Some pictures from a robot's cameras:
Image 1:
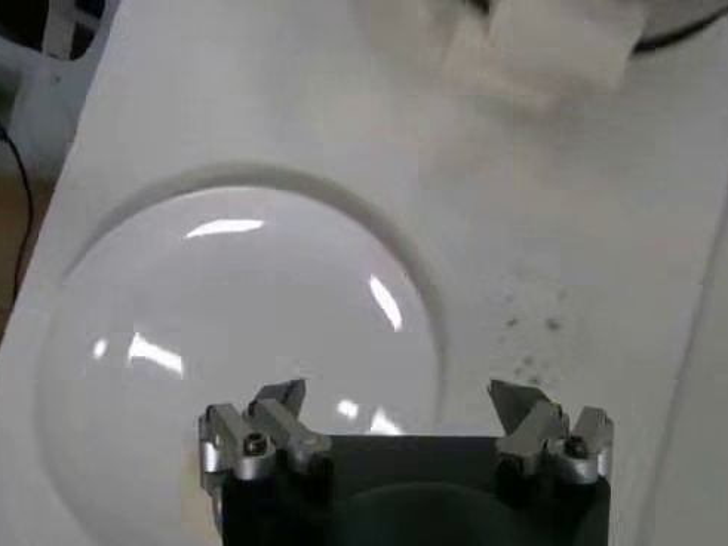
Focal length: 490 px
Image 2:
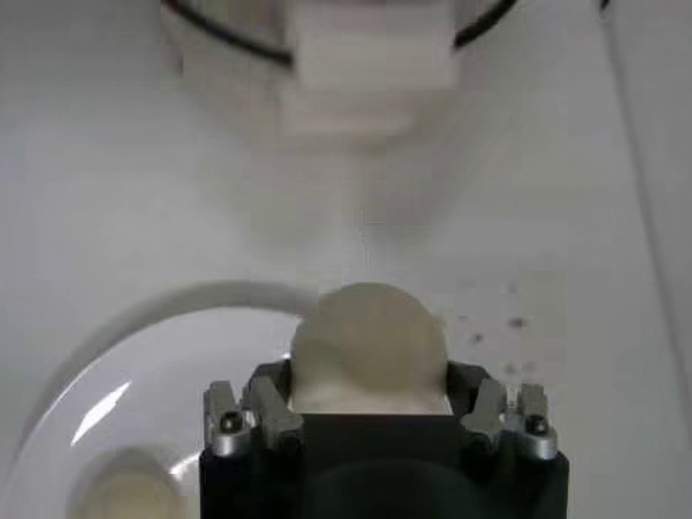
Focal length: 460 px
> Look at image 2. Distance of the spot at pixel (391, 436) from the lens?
152 millimetres
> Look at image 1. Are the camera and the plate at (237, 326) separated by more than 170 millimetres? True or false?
true
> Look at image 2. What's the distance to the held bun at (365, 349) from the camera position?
224 millimetres
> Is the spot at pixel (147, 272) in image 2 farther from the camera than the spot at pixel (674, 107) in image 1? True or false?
false
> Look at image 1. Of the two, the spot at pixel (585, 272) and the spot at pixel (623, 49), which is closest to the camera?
the spot at pixel (623, 49)
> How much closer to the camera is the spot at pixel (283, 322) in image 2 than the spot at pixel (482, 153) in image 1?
77 millimetres
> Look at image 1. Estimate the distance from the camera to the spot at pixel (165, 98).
407 millimetres
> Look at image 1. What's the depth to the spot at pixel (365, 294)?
421 millimetres
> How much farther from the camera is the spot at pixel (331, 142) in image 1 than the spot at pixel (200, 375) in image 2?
60 millimetres
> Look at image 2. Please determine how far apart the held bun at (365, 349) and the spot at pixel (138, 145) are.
298 millimetres
